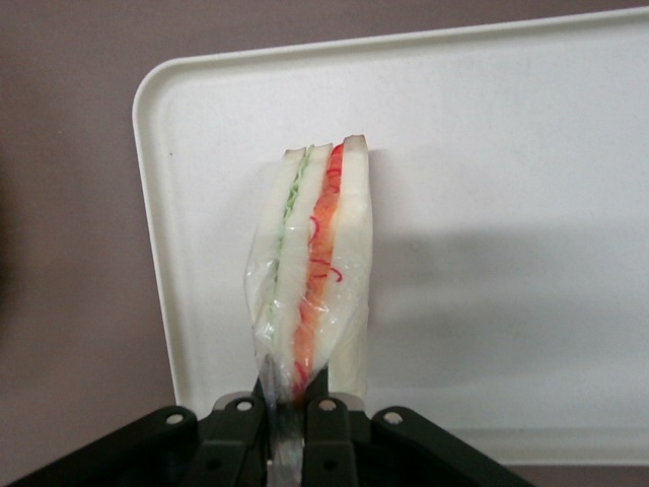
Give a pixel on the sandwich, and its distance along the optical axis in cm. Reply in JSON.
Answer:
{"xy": [315, 260], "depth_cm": 15.7}

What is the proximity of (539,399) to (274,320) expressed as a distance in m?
0.207

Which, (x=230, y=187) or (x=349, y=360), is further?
(x=230, y=187)

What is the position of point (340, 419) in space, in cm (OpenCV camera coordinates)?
(0.4, 4.8, 11.1)

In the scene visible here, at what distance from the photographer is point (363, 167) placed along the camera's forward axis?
0.622 ft

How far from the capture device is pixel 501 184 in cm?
23.4

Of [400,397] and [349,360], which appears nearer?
[349,360]

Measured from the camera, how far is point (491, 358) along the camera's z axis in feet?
0.833

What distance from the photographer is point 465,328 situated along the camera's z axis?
252 millimetres

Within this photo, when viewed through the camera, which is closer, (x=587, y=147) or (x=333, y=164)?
(x=333, y=164)

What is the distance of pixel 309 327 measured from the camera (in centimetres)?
14.3

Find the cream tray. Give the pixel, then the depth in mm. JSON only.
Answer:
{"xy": [507, 202], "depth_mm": 236}

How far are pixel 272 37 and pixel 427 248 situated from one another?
15.8cm

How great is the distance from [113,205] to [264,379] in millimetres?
191

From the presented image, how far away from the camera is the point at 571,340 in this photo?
247 mm

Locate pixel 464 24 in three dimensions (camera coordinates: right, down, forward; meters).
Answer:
(0.078, -0.127, 0.221)

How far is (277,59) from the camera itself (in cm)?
23.0

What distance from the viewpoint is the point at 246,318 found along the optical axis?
0.265 m

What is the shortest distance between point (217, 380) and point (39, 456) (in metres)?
0.164
